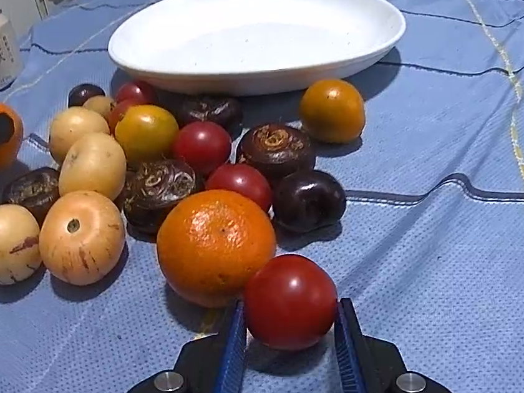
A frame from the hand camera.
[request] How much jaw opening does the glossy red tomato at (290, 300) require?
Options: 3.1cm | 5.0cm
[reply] 3.1cm
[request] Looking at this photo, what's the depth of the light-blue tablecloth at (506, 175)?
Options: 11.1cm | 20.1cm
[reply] 20.1cm
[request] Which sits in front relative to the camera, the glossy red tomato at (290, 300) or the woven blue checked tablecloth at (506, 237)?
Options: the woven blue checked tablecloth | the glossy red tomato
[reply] the glossy red tomato
